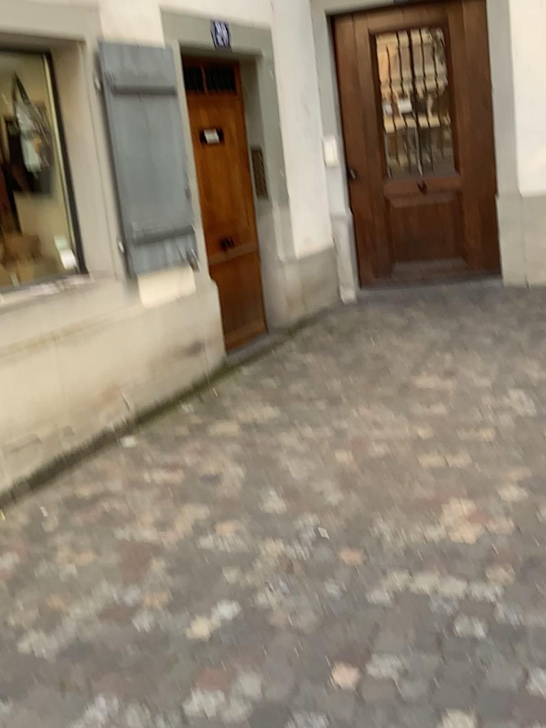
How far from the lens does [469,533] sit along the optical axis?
3.03 metres

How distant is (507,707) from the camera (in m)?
2.22

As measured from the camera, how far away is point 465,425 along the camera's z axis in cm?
398

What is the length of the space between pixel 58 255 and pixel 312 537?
233 cm

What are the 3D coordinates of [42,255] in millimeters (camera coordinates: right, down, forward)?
(-1213, -572, 4660)

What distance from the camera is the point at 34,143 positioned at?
15.2ft

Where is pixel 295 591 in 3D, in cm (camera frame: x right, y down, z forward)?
(7, 72, 286)

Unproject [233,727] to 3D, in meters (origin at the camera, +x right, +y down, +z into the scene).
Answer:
(-0.10, 0.92, 2.29)

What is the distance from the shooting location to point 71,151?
14.9ft

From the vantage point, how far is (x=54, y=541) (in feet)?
11.3

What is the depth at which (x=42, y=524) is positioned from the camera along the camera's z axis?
361 centimetres

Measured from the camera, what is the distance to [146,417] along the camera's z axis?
4.80 metres

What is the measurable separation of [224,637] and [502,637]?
80cm

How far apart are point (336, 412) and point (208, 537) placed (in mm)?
1302

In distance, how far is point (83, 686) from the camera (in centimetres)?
254

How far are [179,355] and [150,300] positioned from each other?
0.37m
